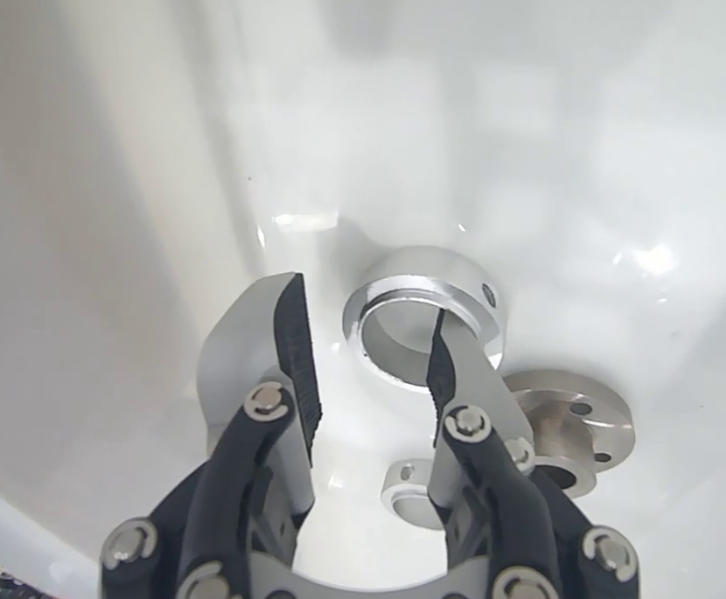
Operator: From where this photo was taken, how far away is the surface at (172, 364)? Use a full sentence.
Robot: The range from the camera to the surface at (172, 364) is 17.7 cm.
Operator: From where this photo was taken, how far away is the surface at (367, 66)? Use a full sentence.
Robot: The range from the camera to the surface at (367, 66) is 9.8 cm.
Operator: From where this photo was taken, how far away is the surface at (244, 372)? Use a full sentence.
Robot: The range from the camera to the surface at (244, 372) is 9.9 cm.
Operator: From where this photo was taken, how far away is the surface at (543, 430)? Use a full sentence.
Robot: The range from the camera to the surface at (543, 430) is 13.2 cm.
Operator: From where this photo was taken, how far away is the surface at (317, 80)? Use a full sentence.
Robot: The range from the camera to the surface at (317, 80) is 10.3 cm.
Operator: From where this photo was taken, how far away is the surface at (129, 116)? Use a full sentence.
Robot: The range from the camera to the surface at (129, 116) is 12.4 cm.
